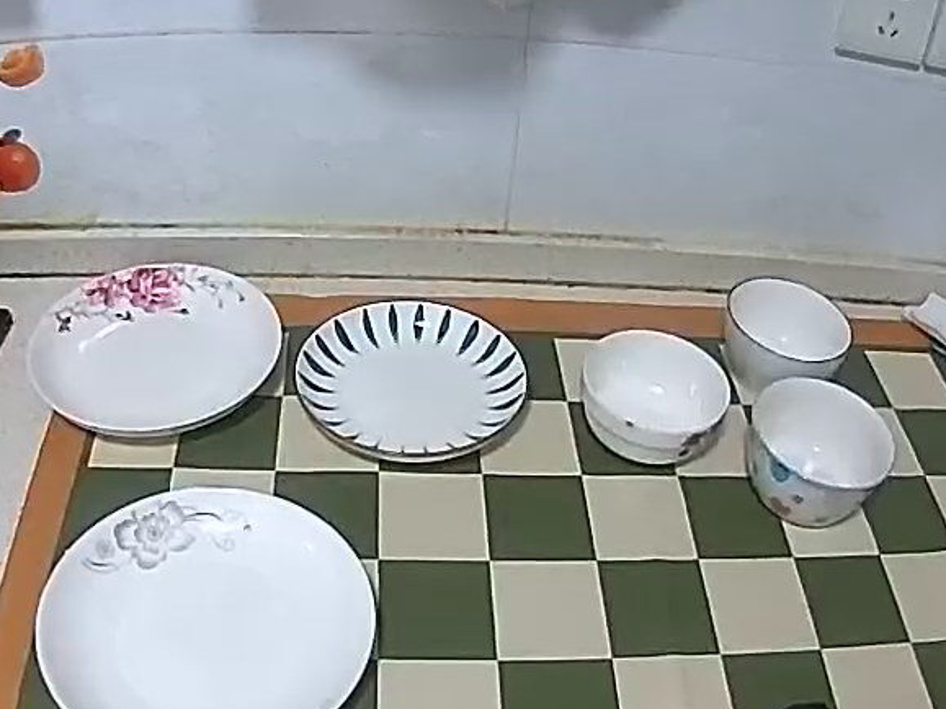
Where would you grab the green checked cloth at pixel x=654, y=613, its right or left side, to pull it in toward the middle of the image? left
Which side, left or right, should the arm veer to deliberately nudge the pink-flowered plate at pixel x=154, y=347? left
